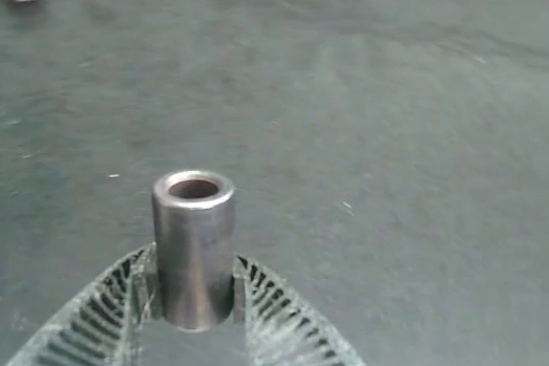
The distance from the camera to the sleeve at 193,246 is 11.3 cm.
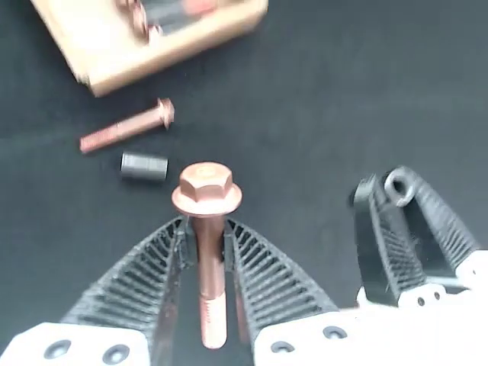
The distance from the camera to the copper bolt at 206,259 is 13.0 cm.
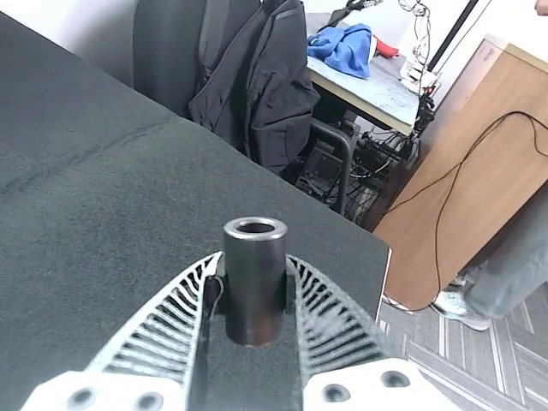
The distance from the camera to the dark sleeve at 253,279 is 11.6 cm.
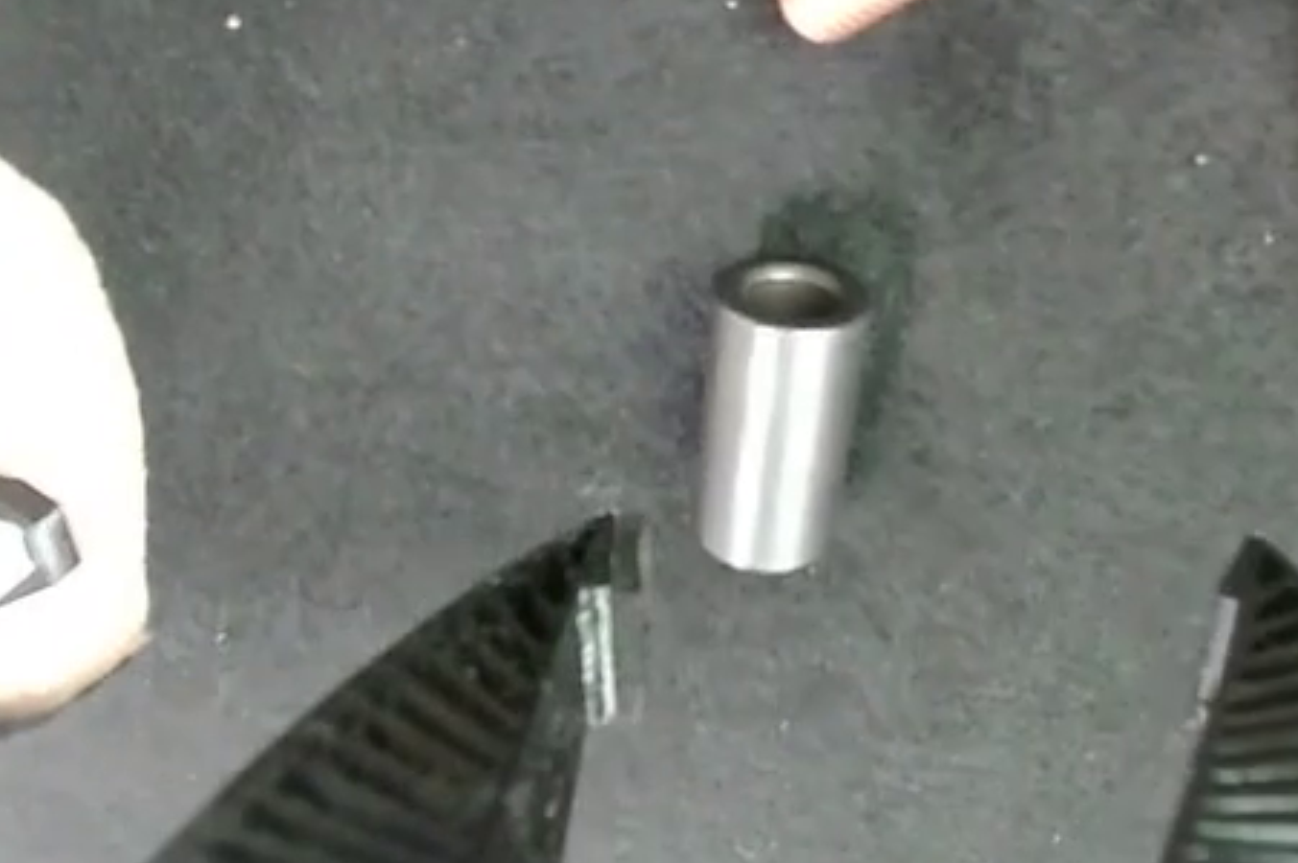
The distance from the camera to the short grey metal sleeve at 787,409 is 14.3 cm.
